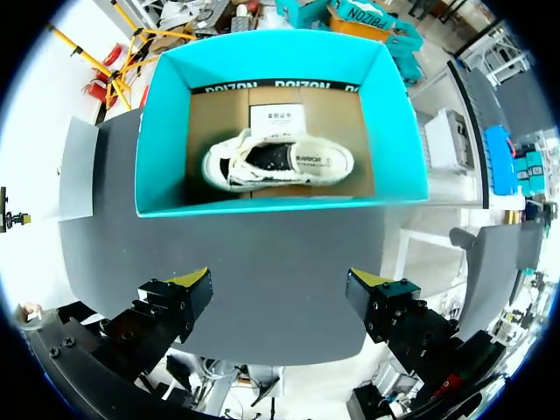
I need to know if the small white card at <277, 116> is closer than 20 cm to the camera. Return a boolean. false
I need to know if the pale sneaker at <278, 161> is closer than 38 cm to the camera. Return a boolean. true
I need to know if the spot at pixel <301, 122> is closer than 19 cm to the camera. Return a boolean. false
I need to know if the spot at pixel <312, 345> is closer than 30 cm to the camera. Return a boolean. false
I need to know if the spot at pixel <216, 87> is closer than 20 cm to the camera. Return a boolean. false
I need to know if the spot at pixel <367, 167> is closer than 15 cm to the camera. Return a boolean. false
